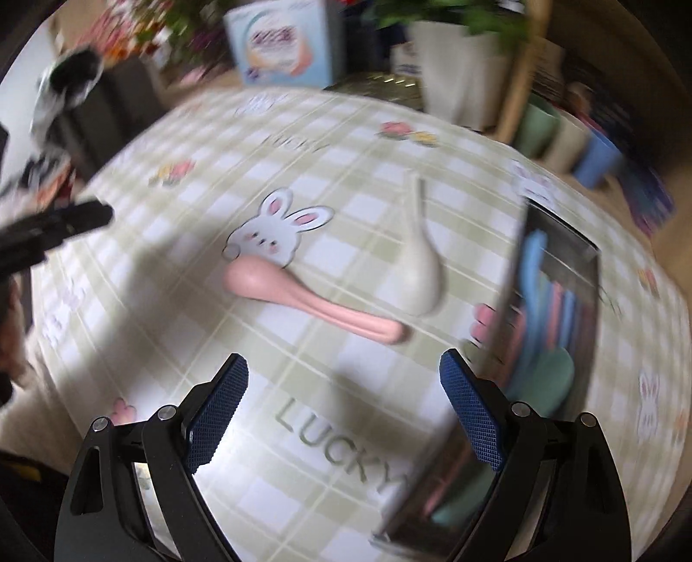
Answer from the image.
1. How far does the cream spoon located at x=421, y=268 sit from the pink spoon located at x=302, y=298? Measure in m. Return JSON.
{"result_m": 0.093}
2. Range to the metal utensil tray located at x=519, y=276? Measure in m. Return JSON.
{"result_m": 0.174}
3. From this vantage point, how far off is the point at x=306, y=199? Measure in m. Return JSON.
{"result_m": 0.248}
